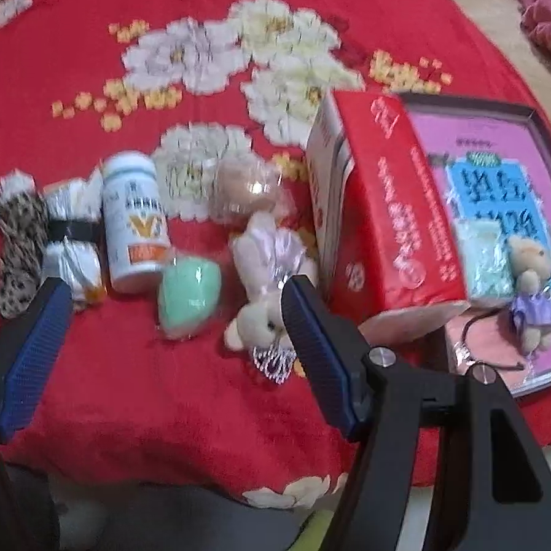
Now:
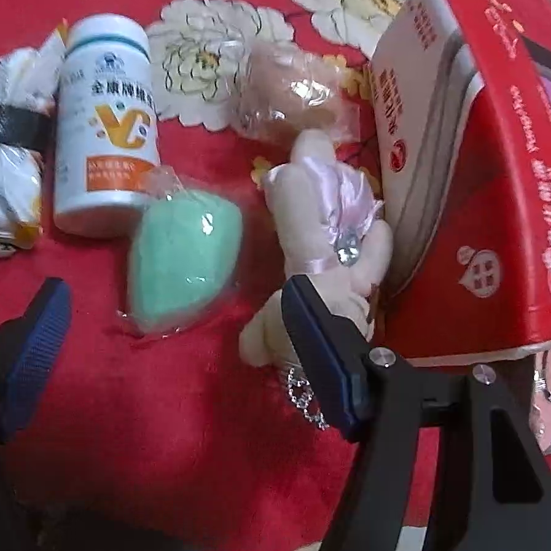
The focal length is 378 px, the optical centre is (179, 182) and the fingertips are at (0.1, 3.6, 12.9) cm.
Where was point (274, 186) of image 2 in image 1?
[234, 249]
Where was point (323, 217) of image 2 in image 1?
[265, 262]
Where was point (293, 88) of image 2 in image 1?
[244, 189]
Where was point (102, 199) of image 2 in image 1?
[139, 269]
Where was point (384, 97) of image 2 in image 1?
[312, 180]
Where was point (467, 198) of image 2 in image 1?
[348, 236]
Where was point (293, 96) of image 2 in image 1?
[244, 194]
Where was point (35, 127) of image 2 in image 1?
[91, 229]
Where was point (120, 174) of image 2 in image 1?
[148, 253]
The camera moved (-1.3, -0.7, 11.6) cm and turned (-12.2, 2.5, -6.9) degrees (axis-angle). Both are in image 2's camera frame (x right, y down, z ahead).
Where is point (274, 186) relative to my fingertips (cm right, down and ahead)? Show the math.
Match in image 1: (234, 249)
Lens distortion: small
Without the rotation = (234, 249) rotated by (12.2, -2.5, 6.9) degrees = (213, 173)
Parallax in x = 213 - 274 = -61 px
Pixels from centre = 213 - 179 = 34 px
Depth = (focal length * move right - pixels from centre * move ahead) / parallax = (378 * (-1.3) - 34 * 11.6) / (-61) = (-491.4 - 394.4) / (-61) = -885.8 / (-61) = 14.5 cm
Right of the camera = (x - centre x) * depth / focal length = (274 - 179) * 14.5 / 378 = 3.6 cm
Down from the camera = (y - centre y) * depth / focal length = (186 - 182) * 14.5 / 378 = 0.2 cm
From the fingertips = (right, down, depth) - fingertips = (3.6, 0.2, 14.5) - (0.1, 3.6, 12.9) = (3.5, -3.4, 1.6) cm
Between the fingers? no
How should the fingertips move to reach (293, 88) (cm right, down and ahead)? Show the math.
Match in image 1: (244, 189)
Lens distortion: too large to triangulate
Depth: about 16.1 cm
Right of the camera: about 5.1 cm
Down from the camera: about -4.2 cm
From the fingertips = (right, down, depth) - fingertips = (5.1, -4.2, 16.1) - (0.1, 3.6, 12.9) = (5.0, -7.8, 3.2) cm
Between the fingers? no
